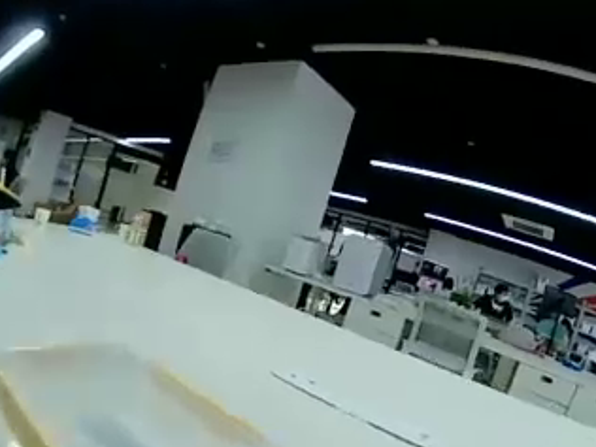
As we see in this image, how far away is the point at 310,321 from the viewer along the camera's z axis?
116.0 centimetres

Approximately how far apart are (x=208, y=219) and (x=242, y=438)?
3.356m

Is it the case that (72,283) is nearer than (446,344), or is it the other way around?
(72,283)

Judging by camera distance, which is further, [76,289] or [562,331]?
[562,331]

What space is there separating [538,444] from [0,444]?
0.802 metres

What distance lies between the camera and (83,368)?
10.77 inches

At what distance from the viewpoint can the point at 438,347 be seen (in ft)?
7.420

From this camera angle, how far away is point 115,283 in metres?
0.889

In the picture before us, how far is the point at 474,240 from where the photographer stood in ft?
20.283

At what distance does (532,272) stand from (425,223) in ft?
6.574

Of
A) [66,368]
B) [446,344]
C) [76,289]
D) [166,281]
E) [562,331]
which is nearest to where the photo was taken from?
[66,368]

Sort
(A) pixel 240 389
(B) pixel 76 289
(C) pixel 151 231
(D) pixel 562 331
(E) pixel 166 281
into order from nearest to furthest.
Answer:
(A) pixel 240 389 < (B) pixel 76 289 < (E) pixel 166 281 < (C) pixel 151 231 < (D) pixel 562 331

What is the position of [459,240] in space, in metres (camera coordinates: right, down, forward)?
(2.706, 0.203, 6.317)

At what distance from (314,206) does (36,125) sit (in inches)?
191.02

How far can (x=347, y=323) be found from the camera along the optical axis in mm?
2560

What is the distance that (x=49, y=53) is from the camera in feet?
13.597

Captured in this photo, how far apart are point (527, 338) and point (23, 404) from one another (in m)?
3.160

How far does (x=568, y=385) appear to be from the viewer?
175.1 cm

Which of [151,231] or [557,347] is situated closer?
[151,231]

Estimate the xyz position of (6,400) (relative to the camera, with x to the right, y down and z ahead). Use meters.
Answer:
(-0.168, 0.093, 0.166)

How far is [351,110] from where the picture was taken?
4217 millimetres

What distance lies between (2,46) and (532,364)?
256.64 inches

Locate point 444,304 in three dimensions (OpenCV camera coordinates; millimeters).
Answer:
(910, 473, 2311)
